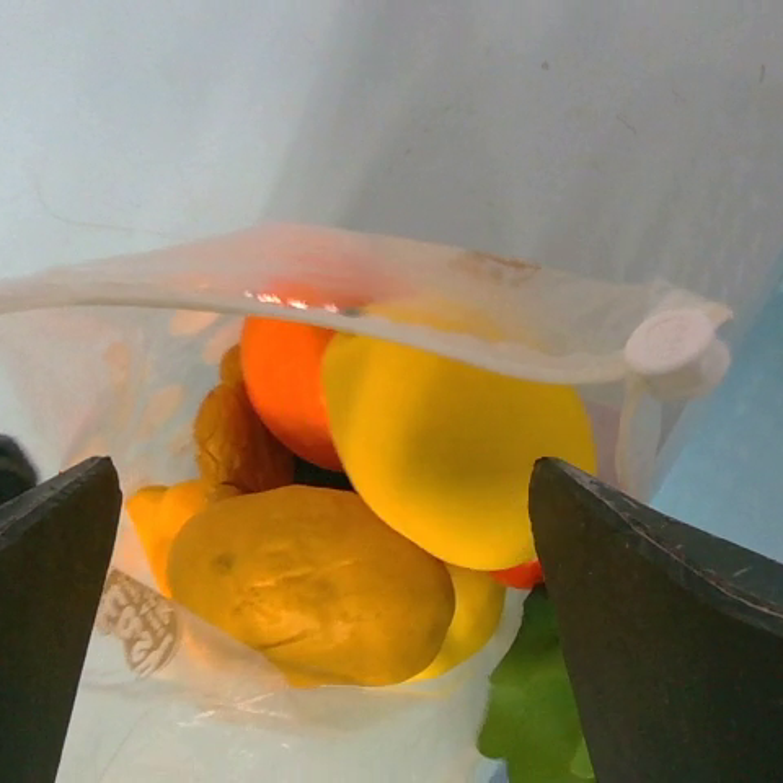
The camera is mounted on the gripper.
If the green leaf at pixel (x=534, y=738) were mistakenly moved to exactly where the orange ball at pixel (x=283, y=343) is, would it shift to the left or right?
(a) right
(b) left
(b)

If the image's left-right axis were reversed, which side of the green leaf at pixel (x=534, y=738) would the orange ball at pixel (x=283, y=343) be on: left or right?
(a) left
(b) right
(b)

